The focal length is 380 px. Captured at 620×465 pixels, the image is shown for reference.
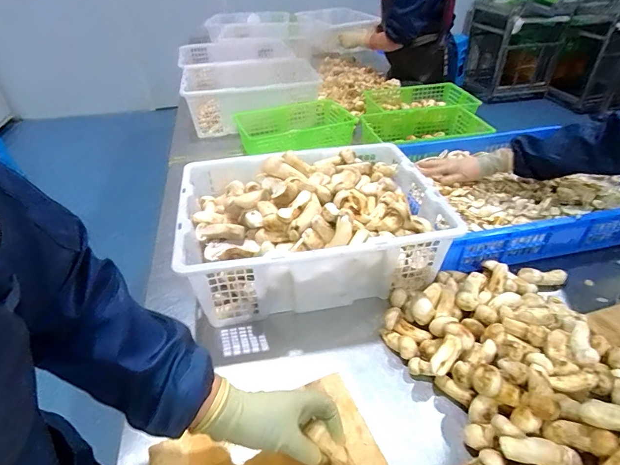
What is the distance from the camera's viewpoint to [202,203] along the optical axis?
79.6cm

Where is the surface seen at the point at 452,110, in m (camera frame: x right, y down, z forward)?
(0.481, -0.413, 1.293)

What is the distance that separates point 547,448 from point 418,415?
162 mm

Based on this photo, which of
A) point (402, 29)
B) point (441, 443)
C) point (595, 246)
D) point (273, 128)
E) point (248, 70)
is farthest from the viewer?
point (402, 29)

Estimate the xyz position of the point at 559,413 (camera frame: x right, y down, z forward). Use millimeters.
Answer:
(309, 224, 477)

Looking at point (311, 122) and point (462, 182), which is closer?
point (462, 182)

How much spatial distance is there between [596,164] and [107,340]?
3.137 ft

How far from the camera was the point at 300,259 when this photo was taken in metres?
0.582

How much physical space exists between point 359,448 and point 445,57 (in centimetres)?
182.5

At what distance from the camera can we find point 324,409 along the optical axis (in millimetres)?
467

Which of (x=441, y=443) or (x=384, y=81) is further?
(x=384, y=81)

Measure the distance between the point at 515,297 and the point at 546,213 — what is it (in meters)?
0.314

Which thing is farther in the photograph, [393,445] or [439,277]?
[439,277]

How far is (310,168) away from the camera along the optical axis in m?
0.835

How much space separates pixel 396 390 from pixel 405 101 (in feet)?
3.627

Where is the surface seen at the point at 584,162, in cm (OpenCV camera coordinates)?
(58.7, -15.0, 81.9)

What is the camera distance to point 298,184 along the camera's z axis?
0.720m

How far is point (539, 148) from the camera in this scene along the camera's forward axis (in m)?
0.840

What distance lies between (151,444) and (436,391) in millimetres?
414

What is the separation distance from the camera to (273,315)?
0.699m

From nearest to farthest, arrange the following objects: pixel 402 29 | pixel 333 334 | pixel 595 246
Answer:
pixel 333 334
pixel 595 246
pixel 402 29

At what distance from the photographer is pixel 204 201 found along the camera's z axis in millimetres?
799

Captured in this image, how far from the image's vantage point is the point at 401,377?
0.605 m
